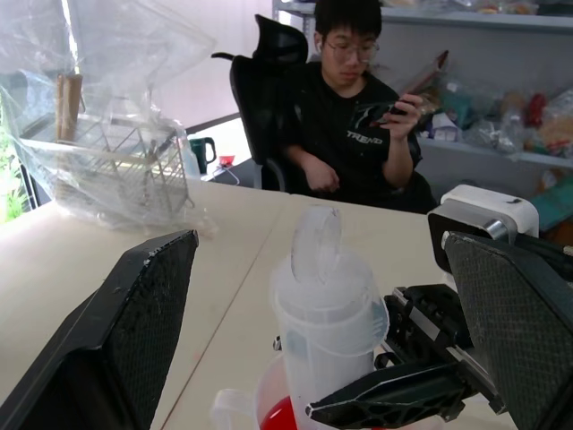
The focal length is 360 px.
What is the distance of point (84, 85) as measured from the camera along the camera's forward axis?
16.42 inches

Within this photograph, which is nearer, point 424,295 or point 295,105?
point 424,295

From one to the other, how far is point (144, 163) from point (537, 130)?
58.93 inches

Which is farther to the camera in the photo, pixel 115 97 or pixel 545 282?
pixel 115 97

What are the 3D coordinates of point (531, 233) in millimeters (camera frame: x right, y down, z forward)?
(111, 8, 159)

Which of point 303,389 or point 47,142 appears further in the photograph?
point 47,142

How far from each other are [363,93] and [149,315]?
3.357 ft

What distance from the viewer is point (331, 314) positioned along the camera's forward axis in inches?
5.16

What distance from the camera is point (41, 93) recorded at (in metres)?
0.410

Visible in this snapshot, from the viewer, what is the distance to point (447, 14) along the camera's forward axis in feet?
4.108

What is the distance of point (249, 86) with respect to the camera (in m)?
1.016

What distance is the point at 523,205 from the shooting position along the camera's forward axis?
0.528 feet

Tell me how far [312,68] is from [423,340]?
0.990 m

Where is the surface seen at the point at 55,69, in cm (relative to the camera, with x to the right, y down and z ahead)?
(-26.6, -16.9, 40.1)

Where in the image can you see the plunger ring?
[315, 241]

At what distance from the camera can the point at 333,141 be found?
1.029 meters

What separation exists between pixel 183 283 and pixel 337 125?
0.979 m

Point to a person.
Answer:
(359, 117)

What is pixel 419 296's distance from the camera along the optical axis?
0.595 feet
